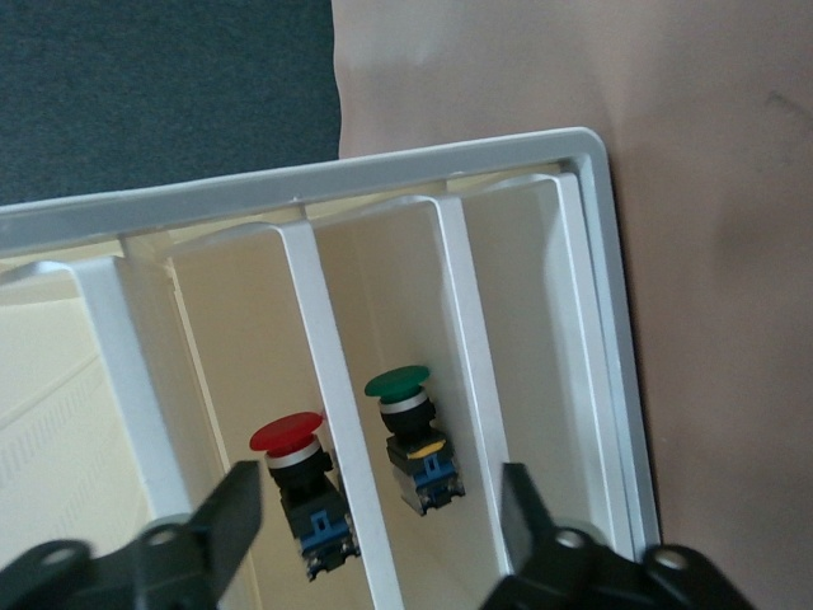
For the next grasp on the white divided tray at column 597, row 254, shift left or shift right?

Right

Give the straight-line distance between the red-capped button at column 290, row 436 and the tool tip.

Approximately 108 mm

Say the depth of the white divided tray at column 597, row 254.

Approximately 242 mm

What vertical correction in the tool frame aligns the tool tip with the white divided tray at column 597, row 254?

82 mm up

